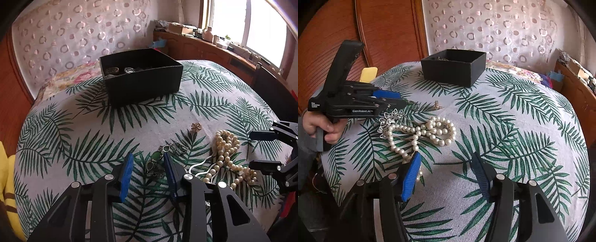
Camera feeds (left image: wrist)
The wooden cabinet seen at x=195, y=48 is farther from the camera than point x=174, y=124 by 39.7 inches.
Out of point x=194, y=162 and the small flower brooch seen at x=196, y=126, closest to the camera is point x=194, y=162.
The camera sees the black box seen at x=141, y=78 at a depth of 6.1 inches.
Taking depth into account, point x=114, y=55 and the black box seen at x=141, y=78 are 4.9 inches apart.
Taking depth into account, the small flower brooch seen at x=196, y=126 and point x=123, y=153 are 4.0 inches apart.
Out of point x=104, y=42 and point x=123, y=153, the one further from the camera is point x=104, y=42.
